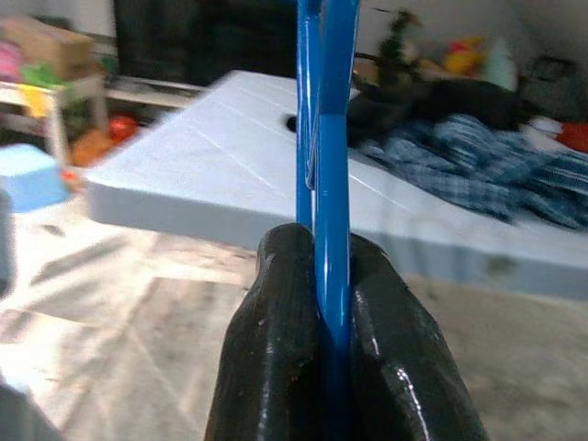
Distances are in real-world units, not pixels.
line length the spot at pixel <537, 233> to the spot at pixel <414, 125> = 18 cm
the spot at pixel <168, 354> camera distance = 104 cm
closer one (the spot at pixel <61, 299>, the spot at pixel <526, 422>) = the spot at pixel <526, 422>
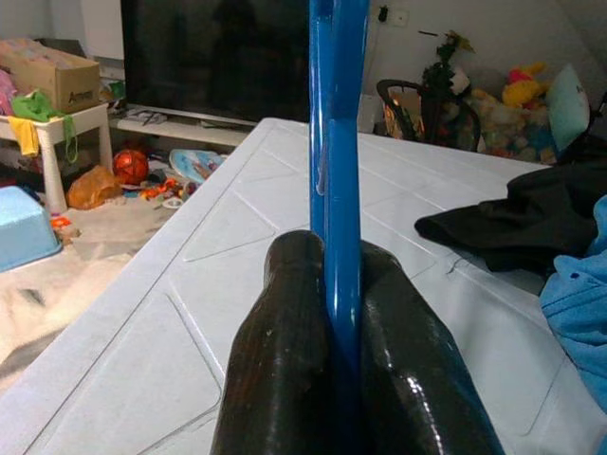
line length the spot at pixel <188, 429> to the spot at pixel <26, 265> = 151 cm
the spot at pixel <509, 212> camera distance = 40 cm
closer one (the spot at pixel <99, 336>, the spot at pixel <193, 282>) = the spot at pixel <99, 336>
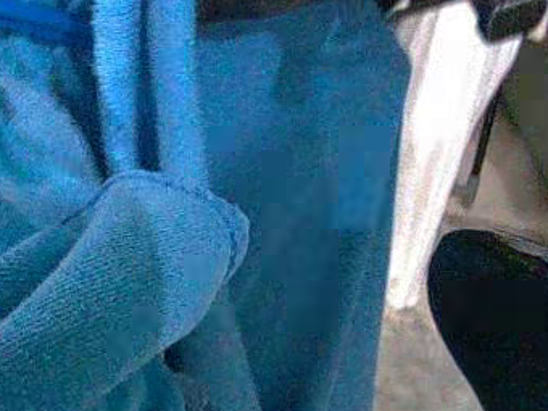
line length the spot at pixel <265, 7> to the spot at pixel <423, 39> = 67 cm
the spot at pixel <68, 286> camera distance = 7 cm
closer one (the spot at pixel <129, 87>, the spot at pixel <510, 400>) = the spot at pixel <510, 400>
